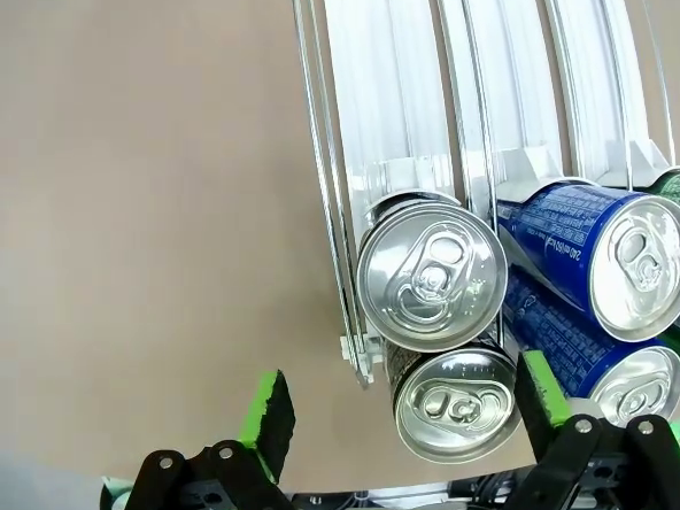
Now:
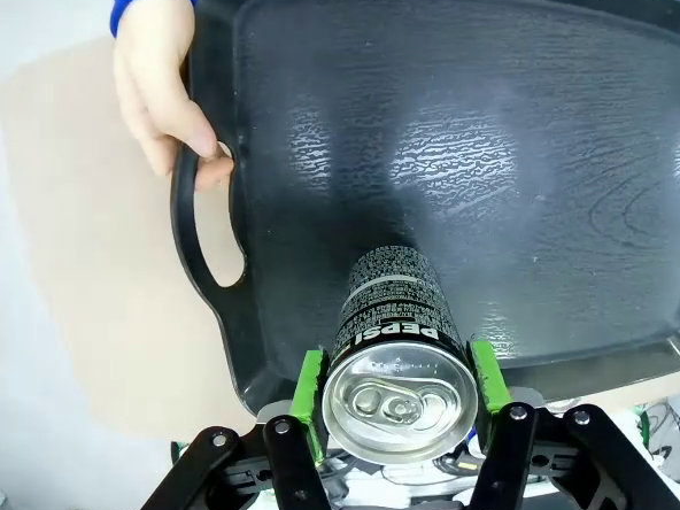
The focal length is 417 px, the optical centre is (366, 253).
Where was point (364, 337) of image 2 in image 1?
moved
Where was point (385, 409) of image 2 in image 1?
moved
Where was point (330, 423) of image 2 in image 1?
moved
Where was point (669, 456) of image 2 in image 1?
out of view
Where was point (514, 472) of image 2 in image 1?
on the gripper
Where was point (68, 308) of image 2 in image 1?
out of view
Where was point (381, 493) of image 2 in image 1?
out of view
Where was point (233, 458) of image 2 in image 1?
on the gripper
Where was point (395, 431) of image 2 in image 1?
moved
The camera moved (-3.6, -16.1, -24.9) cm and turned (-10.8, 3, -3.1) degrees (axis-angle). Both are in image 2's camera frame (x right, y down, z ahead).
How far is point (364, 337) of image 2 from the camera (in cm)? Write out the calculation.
Match in image 1: it moved, so can't triangulate
Depth by eye ~ 13.3 cm
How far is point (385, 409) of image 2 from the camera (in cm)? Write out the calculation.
Match in image 1: it moved, so can't triangulate
Depth by eye ~ 12.2 cm
